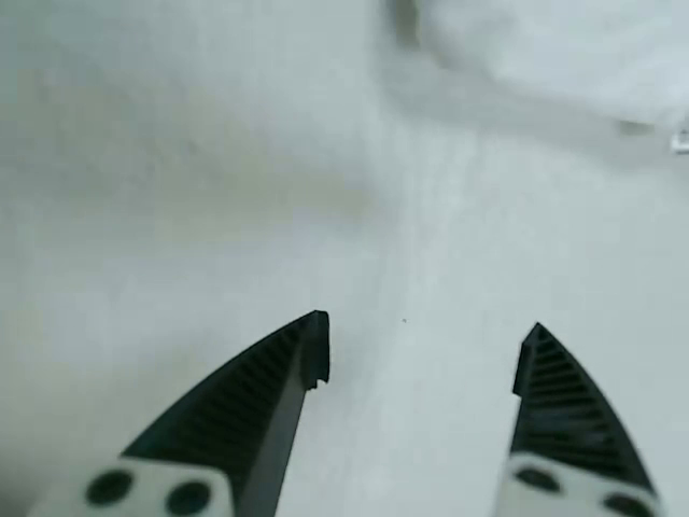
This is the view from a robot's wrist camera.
Q1. Answer this for the image: pixel x=561, y=377 closer to the camera than pixel x=17, y=338? Write 1 for yes and 0 for no.
A1. 1

Q2. How much farther from the viewer is pixel x=350, y=106 than pixel x=524, y=490? Reply in plain English.
A2. Pixel x=350, y=106 is more remote from the camera than pixel x=524, y=490 by 0.088 m.

Q3. I'd like the distance from the camera to pixel x=231, y=38. Reply in plain English.
A3. Pixel x=231, y=38 sits 0.154 m from the camera.

Q4. I'd like the distance from the camera to pixel x=429, y=156. Reply in plain English.
A4. From where the picture was taken, pixel x=429, y=156 is about 0.165 m away.

Q5. How distant is pixel x=561, y=377 from pixel x=350, y=106? Reply in plain English.
A5. The real-world distance between pixel x=350, y=106 and pixel x=561, y=377 is approximately 0.105 m.

Q6. Give me the depth of pixel x=392, y=282. Reply in plain English.
A6. In camera coordinates, pixel x=392, y=282 has a depth of 0.172 m.

Q7. Not the pixel distance, the real one: how far is pixel x=231, y=38 from pixel x=17, y=338? Reply in plain English.
A7. Pixel x=17, y=338 lies at a distance from pixel x=231, y=38 of about 0.124 m.

